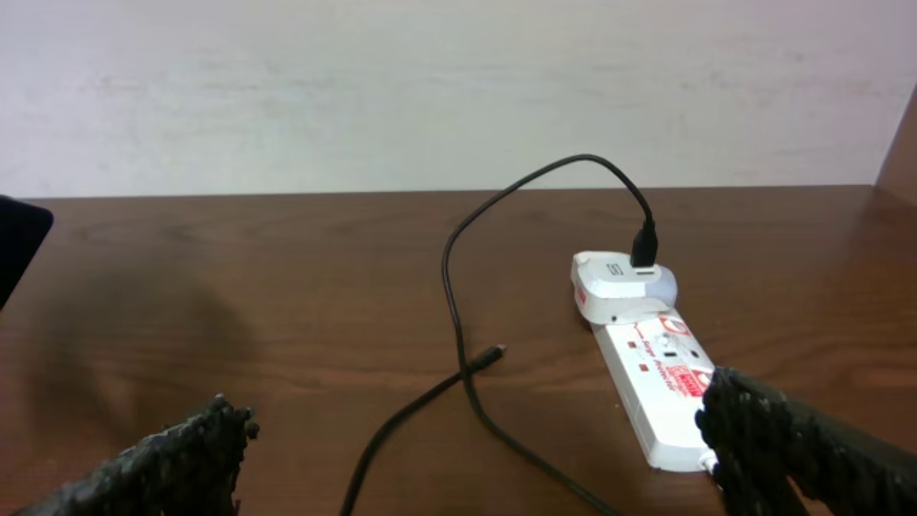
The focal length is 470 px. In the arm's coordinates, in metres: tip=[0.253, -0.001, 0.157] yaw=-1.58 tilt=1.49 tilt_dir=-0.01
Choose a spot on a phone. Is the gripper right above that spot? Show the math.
Phone: pixel (26, 221)
Where the gripper would land: below the picture
Offset right in the picture ≈ -0.226 m
Offset up in the picture ≈ 0.153 m
Picture right, in the arm's axes = (cos(yaw), sin(yaw)) = (cos(-1.58), sin(-1.58)) = (-0.009, -1.000)
Picture up, in the arm's axes = (-sin(yaw), cos(yaw)) = (1.000, -0.009)
Move = offset right · picture right + offset up · picture up = -0.226 · (-0.009, -1.000) + 0.153 · (1.000, -0.009) = (0.155, 0.225) m
Target = tip + move = (0.253, -0.001) + (0.155, 0.225) = (0.408, 0.224) m
Distance to move = √(0.155² + 0.225²) = 0.273 m
Lined up (within 0.02 m)? 0.273 ≥ 0.02, so no
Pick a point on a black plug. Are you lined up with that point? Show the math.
Black plug: pixel (645, 250)
Where the gripper would land: below the picture
Offset right in the picture ≈ 0.138 m
Offset up in the picture ≈ 0.233 m
Picture right, in the arm's axes = (cos(yaw), sin(yaw)) = (cos(-1.58), sin(-1.58)) = (-0.009, -1.000)
Picture up, in the arm's axes = (-sin(yaw), cos(yaw)) = (1.000, -0.009)
Move = offset right · picture right + offset up · picture up = 0.138 · (-0.009, -1.000) + 0.233 · (1.000, -0.009) = (0.232, -0.140) m
Target = tip + move = (0.253, -0.001) + (0.232, -0.140) = (0.485, -0.141) m
Distance to move = √(0.232² + (-0.140)²) = 0.271 m
Lined up (within 0.02 m)? 0.271 ≥ 0.02, so no
